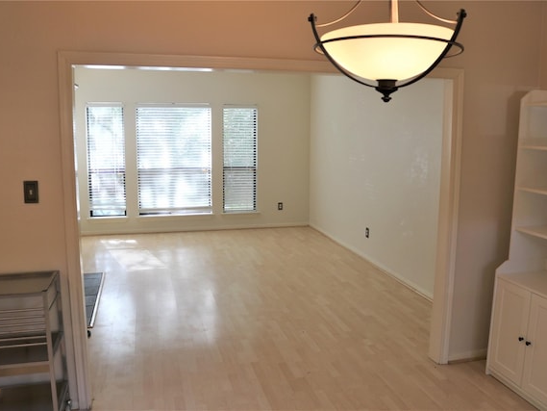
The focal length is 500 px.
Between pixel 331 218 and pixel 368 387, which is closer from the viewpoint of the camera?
pixel 368 387

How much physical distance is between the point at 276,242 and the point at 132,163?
2509mm

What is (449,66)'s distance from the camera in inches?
124

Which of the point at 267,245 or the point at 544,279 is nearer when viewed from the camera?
the point at 544,279

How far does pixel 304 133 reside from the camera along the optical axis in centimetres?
810

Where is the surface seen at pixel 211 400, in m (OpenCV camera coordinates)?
(-0.38, 1.18, 2.99)

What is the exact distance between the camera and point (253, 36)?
2.89m

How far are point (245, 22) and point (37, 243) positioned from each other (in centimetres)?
171

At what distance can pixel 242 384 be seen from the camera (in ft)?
10.4

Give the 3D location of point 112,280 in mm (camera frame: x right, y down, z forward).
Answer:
(-1727, 807, 5350)

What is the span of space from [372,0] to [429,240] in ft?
8.39

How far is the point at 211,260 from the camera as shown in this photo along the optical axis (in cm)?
615

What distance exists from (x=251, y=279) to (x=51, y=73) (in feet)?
10.7

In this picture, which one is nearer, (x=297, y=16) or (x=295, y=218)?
(x=297, y=16)

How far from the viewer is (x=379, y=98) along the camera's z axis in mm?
5723

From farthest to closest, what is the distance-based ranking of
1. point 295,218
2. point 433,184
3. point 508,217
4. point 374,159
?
point 295,218
point 374,159
point 433,184
point 508,217

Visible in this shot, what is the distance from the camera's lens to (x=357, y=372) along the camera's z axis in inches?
131

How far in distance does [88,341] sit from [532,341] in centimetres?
308

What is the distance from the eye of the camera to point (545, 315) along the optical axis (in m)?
2.83

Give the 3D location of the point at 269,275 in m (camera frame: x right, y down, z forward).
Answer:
(-0.04, 0.78, 5.50)

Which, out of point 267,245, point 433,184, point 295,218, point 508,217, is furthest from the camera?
point 295,218

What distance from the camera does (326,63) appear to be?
298 centimetres

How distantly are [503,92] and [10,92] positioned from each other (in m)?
3.00
